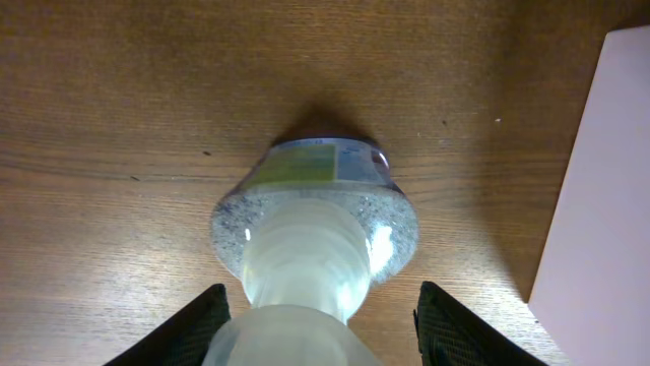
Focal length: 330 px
Q: Looking at this photo, is the point at column 624, row 321 or the bottle located at column 316, row 220 farther from where the picture was taken?
A: the point at column 624, row 321
Q: Depth comparison between the point at column 92, row 27 and the point at column 474, row 267: which is farther?
A: the point at column 474, row 267
Q: Which object lies further away from the lens, the point at column 119, row 245 or the point at column 458, row 109?
A: the point at column 119, row 245
Q: How far is the point at column 43, row 79 from where the picture was taken? Spell it out.
A: eight inches
Q: Quick one: depth of the point at column 127, row 77? Spell it out.
A: eight inches
Q: how far is the point at column 624, row 321 from the bottle located at column 316, row 220 in real life
Spell it out.
A: seven inches
